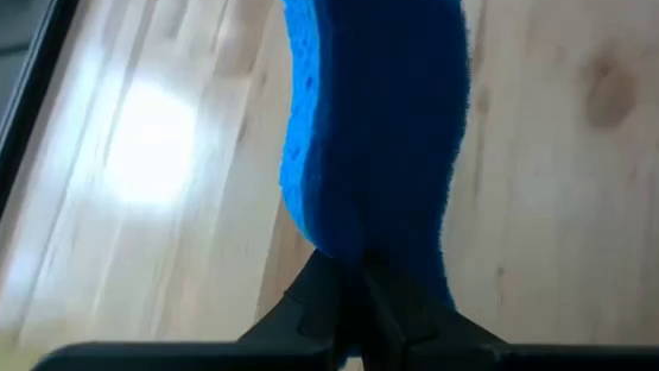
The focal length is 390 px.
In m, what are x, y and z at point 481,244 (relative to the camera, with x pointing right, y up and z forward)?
(0.066, -0.026, 0.169)

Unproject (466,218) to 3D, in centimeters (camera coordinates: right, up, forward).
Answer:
(6.2, -1.5, 17.6)

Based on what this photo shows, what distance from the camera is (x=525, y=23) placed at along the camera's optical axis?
7.51 inches

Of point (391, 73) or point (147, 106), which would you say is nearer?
point (391, 73)

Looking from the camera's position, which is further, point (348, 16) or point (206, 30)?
point (206, 30)

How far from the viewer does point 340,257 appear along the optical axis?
0.305ft

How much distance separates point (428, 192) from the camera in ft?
0.374

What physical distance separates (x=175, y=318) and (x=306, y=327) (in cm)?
20.2

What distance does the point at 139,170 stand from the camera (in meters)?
0.287

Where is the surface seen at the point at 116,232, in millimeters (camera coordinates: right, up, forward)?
(-158, -35, 278)

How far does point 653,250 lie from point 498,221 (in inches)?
2.10

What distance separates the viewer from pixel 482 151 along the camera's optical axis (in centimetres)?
18.1

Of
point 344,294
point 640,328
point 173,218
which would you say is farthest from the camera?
point 173,218

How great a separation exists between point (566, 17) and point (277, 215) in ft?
0.568

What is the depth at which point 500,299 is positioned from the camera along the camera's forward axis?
0.160 m

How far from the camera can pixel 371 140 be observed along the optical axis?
100 millimetres

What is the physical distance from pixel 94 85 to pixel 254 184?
22.9 cm

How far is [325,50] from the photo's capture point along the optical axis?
0.297 feet

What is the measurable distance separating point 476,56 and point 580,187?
8.0 cm

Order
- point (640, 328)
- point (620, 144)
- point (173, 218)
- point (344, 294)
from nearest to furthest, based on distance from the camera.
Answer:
point (344, 294), point (640, 328), point (620, 144), point (173, 218)

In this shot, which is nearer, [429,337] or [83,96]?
[429,337]

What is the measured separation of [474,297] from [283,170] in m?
0.111

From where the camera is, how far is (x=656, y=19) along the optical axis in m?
0.167
